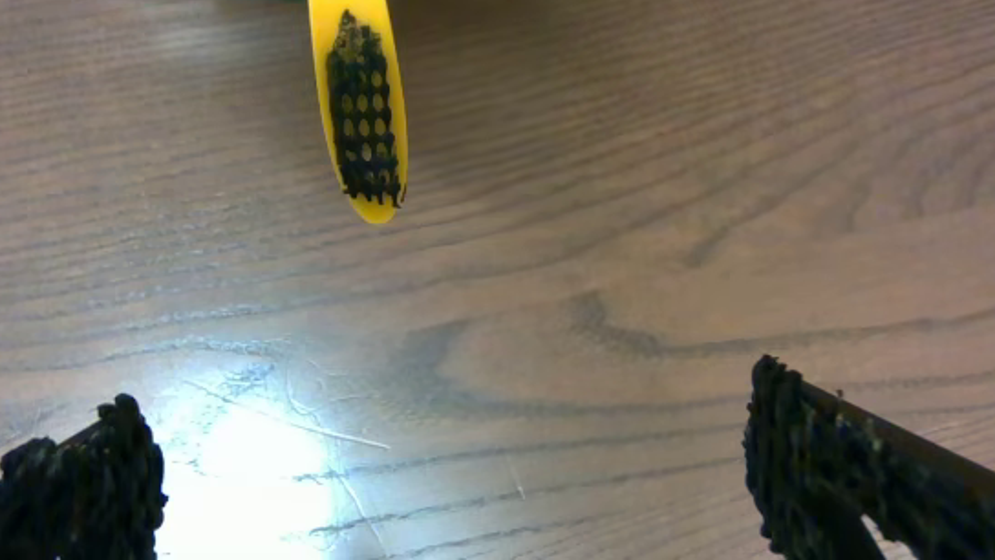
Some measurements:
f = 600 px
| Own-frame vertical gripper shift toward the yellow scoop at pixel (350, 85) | up |
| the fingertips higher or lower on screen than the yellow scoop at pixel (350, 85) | lower |
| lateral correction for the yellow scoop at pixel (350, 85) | left |
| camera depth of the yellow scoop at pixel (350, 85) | 16 centimeters |
